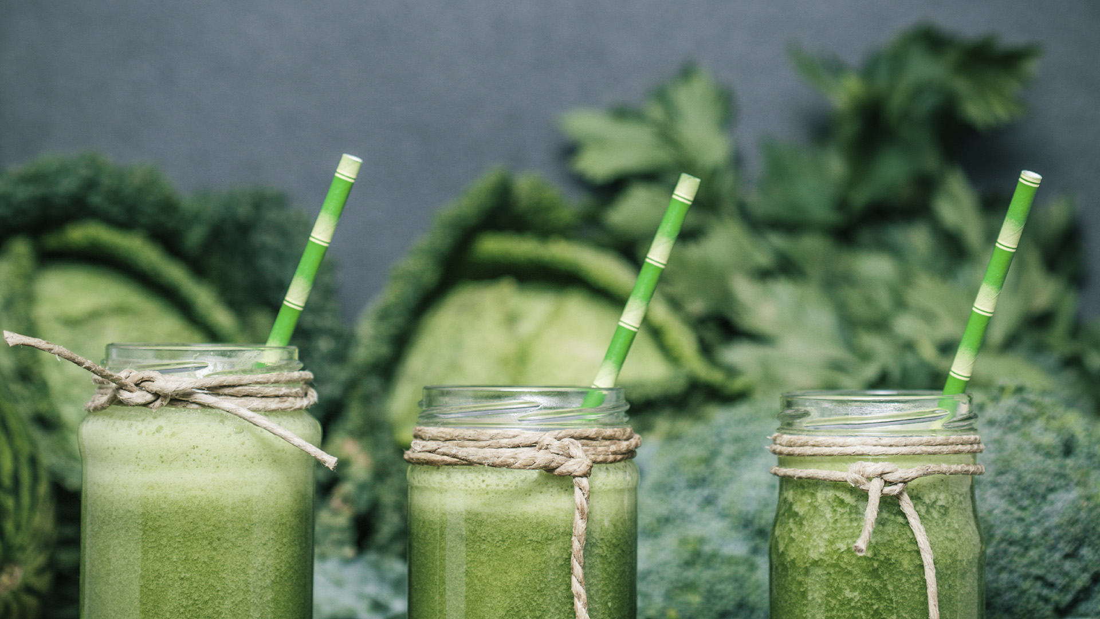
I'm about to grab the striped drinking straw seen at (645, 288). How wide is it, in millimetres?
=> 6 mm
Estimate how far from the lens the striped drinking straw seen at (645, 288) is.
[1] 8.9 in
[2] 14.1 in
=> [2] 14.1 in
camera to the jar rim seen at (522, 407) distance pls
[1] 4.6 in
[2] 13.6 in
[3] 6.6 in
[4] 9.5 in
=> [2] 13.6 in
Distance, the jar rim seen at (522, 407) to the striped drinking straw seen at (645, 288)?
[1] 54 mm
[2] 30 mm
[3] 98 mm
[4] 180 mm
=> [1] 54 mm
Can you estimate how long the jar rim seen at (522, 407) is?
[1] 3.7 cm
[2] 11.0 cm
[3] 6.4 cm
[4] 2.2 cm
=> [3] 6.4 cm
